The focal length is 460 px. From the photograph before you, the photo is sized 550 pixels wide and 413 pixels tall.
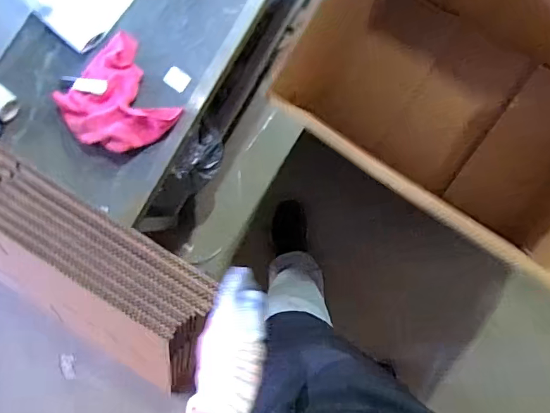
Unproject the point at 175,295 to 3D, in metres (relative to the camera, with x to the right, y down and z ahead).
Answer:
(-0.138, 0.124, 0.634)

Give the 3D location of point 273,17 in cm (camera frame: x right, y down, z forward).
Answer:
(-0.6, -45.4, 111.3)

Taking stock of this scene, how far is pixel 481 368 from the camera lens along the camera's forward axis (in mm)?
1132

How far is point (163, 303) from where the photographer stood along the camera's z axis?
0.64 metres

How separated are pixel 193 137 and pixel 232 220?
0.40m

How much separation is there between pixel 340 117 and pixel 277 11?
296 mm

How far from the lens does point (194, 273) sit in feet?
2.06

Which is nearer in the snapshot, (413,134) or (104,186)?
(104,186)

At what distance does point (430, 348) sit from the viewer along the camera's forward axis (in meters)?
1.12

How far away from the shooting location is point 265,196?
120.2 cm

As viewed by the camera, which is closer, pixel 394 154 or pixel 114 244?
pixel 114 244

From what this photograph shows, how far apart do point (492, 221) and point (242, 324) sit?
0.92m

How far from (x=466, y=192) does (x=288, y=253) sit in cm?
46.3

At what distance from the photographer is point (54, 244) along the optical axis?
658 millimetres

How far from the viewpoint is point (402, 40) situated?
3.524 ft

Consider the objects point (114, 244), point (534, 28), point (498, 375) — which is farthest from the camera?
point (498, 375)

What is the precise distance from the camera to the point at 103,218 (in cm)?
63.6

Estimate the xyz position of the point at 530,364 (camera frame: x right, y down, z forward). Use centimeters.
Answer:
(59.6, 37.0, 112.4)

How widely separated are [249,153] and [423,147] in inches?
17.09

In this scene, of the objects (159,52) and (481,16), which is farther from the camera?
(481,16)

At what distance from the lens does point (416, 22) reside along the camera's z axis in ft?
3.44

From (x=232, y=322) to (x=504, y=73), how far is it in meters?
0.90

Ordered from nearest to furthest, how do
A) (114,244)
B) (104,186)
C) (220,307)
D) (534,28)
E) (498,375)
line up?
(220,307)
(114,244)
(104,186)
(534,28)
(498,375)
